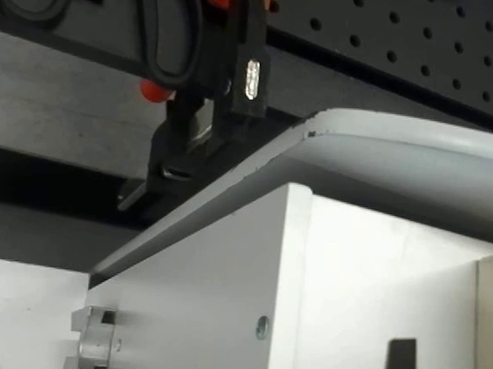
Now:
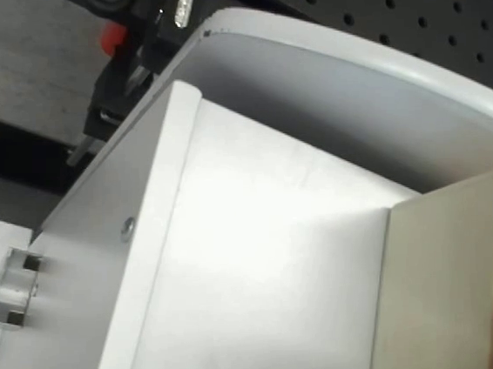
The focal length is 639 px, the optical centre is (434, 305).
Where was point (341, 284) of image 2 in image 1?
[444, 345]
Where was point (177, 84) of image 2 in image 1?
[291, 186]
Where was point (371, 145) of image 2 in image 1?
[454, 207]
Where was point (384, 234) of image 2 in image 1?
[475, 284]
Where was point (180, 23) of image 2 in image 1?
[251, 95]
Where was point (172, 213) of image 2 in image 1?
[300, 309]
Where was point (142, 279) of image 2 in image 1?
out of view
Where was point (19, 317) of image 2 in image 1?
out of view
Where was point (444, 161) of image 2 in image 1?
out of view
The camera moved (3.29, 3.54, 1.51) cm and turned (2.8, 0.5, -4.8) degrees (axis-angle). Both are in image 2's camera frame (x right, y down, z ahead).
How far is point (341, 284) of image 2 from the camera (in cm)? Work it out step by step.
Match in image 1: (444, 345)
Lens distortion: small
With the camera's turn undone = (444, 345) rotated by (-2.8, -0.5, 4.8) degrees = (434, 377)
Shift in x = 434 - 341 = 93 px
Pixels from centre = 434 - 434 = 0 px
Depth = (focal length * move right - pixels from centre * move ahead) / shift = (639 * 3.29 - 0 * 1.51) / 93 = (2102.31 - 0) / 93 = 2102.31 / 93 = 22.6 cm
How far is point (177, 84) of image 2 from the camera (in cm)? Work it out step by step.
Match in image 1: (291, 186)
Lens distortion: small
With the camera's turn undone = (291, 186) rotated by (-2.8, -0.5, 4.8) degrees = (295, 206)
Shift in y = 206 - 84 = 122 px
Pixels from centre = 206 - 305 = -99 px
Depth = (focal length * move down - pixels from centre * move ahead) / shift = (639 * 3.54 - (-99) * 1.51) / 122 = (2262.06 - (-149.49)) / 122 = 2411.55 / 122 = 19.8 cm
